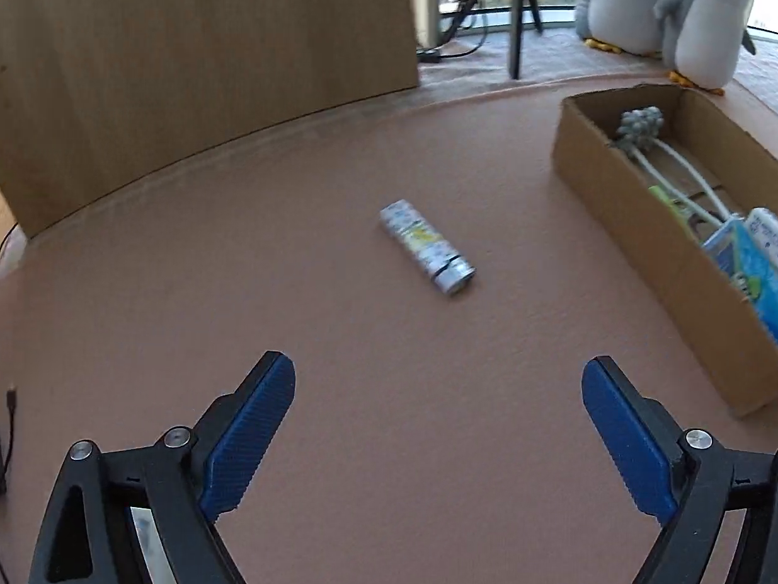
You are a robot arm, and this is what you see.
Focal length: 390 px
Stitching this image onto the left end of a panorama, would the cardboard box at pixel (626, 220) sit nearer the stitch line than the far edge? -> yes
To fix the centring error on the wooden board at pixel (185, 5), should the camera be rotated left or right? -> left
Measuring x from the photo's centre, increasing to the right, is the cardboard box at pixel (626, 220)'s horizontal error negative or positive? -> positive
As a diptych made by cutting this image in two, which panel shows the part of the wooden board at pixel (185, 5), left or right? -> left
